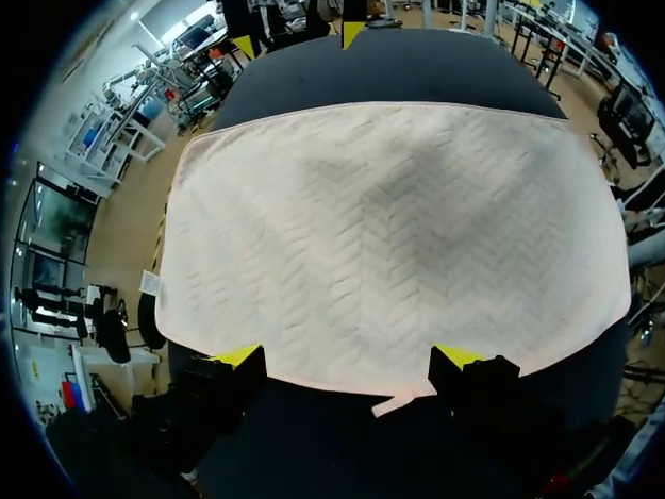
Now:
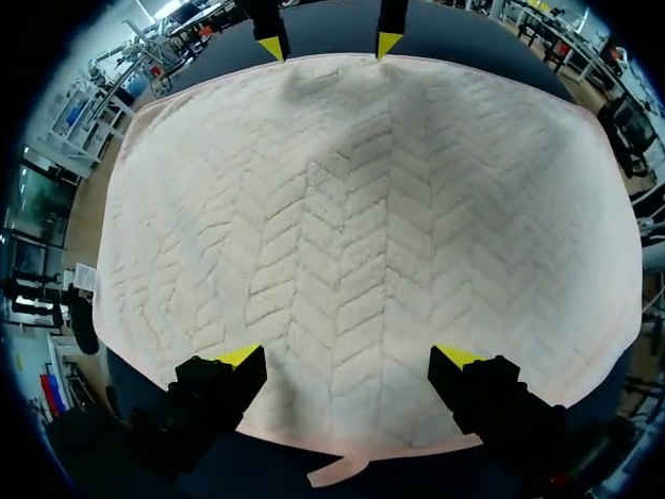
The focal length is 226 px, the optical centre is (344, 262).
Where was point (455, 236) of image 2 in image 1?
[461, 242]
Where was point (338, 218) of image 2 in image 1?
[386, 234]
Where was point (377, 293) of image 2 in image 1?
[412, 280]
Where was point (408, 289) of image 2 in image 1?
[432, 277]
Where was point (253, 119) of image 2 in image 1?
[312, 159]
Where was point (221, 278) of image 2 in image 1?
[304, 276]
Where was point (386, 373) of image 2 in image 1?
[423, 333]
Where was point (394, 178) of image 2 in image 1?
[419, 205]
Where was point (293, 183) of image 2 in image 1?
[352, 210]
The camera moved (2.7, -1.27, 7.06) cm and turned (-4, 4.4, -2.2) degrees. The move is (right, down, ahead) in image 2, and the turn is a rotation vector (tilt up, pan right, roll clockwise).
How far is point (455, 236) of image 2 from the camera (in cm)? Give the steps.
In image 1: (461, 242)
Lens distortion: too large to triangulate
Estimated depth: about 12.4 cm
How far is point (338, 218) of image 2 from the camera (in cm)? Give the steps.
In image 1: (386, 234)
Lens distortion: small
Corrected for the turn = (386, 234) rotated by (4, -4.4, 2.2) degrees = (370, 220)
Parallax in x = 370 - 338 = 32 px
Pixels from centre = 370 - 344 = 26 px
Depth = (focal length * move right - pixels from centre * move ahead) / parallax = (226 * 2.7 - 26 * 7.06) / 32 = (610.2 - 183.56) / 32 = 426.64 / 32 = 13.3 cm
